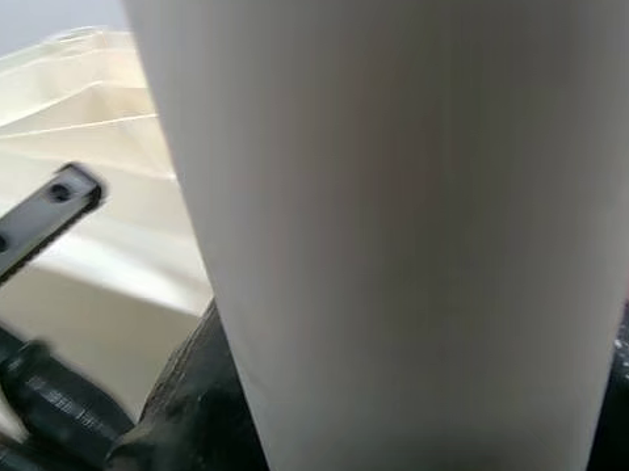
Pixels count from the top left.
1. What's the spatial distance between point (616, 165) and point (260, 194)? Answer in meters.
0.040m
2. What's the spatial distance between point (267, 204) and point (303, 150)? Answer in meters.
0.008m
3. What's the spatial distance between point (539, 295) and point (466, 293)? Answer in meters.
0.009m
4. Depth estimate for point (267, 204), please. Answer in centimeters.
6.1cm
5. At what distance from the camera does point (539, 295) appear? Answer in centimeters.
6.1cm
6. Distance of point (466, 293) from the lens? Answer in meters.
0.062m
